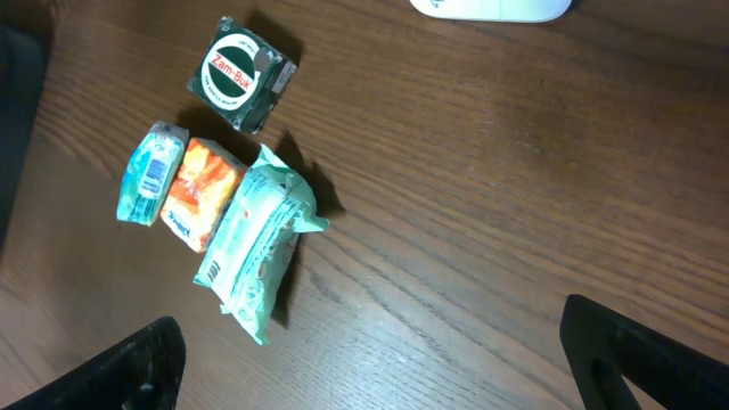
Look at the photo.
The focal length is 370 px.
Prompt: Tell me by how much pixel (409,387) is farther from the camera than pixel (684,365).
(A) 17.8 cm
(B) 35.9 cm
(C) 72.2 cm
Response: (A)

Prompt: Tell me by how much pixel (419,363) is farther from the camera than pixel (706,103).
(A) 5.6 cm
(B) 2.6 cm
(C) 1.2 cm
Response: (A)

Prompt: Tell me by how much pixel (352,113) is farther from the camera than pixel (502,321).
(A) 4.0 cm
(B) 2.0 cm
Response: (A)

